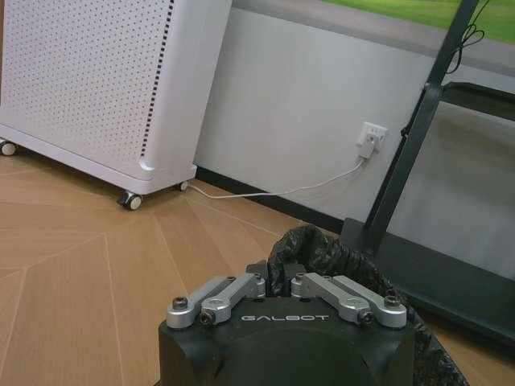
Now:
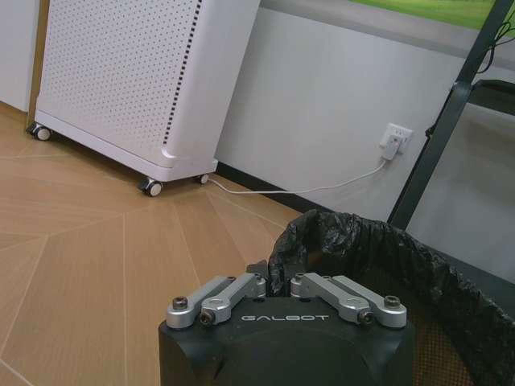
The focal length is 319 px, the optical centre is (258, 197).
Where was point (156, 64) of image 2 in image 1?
[128, 74]
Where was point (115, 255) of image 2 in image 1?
[101, 280]
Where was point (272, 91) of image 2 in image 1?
[247, 93]
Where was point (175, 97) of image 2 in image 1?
[151, 108]
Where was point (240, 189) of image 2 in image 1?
[221, 193]
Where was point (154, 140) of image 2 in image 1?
[131, 152]
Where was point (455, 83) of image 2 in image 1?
[427, 83]
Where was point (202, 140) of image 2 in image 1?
[180, 148]
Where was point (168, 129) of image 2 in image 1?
[145, 141]
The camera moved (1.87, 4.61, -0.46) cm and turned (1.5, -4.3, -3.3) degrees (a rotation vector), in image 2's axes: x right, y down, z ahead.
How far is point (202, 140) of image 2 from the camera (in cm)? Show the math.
Match in image 1: (180, 148)
Lens distortion: small
With the camera's turn undone = (180, 148) rotated by (-1.5, 4.3, 3.3) degrees = (208, 154)
Disparity in y = 154 - 140 = 14 px
Pixels from centre = 154 - 197 = -43 px
Depth = (focal length · move down - pixels from centre · move ahead) / disparity = (319 · 4.61 - (-43) · (-0.46)) / 14 = (1470.59 - 19.78) / 14 = 1450.81 / 14 = 103.6 cm
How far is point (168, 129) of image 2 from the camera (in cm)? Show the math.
Match in image 1: (145, 141)
Lens distortion: small
With the camera's turn undone = (145, 141) rotated by (-1.5, 4.3, 3.3) degrees = (175, 145)
Disparity in y = 145 - 129 = 16 px
Pixels from centre = 145 - 197 = -52 px
Depth = (focal length · move down - pixels from centre · move ahead) / disparity = (319 · 4.61 - (-52) · (-0.46)) / 16 = (1470.59 - 23.92) / 16 = 1446.67 / 16 = 90.4 cm
